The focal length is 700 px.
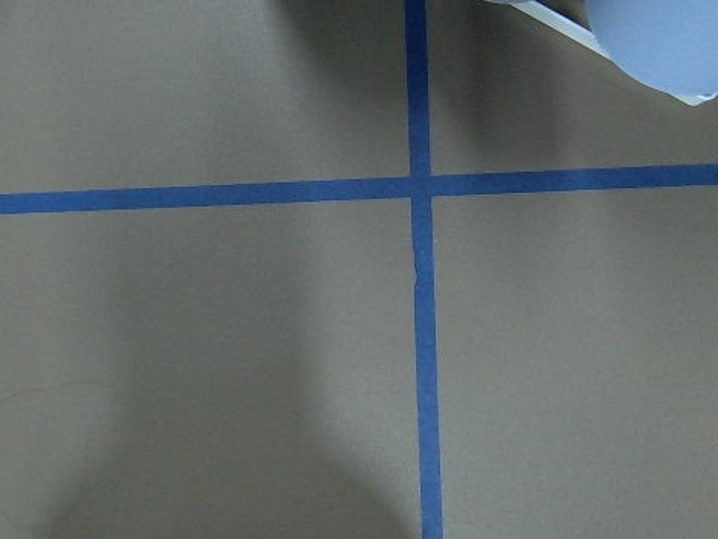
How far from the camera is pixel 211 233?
0.341 m

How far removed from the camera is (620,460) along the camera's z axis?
339 mm

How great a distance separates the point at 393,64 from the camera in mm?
334

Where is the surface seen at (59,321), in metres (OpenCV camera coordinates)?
(-0.149, 0.026, 0.346)

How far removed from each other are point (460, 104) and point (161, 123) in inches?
5.73

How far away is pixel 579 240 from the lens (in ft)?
1.099

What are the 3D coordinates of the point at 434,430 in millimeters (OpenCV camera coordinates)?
(36, 77, 341)

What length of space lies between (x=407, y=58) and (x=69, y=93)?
0.167m

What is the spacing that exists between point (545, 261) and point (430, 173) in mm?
69

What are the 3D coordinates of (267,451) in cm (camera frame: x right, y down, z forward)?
(-4.5, 8.9, 34.5)

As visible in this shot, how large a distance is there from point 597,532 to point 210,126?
0.883 feet

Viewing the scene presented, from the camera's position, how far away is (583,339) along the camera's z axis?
0.337m

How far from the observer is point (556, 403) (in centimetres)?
33.9

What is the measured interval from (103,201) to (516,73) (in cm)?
20.9

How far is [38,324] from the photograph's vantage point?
346 millimetres

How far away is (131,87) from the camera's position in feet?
1.114

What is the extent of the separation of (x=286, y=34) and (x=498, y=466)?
23.2cm

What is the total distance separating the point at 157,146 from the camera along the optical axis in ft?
1.117
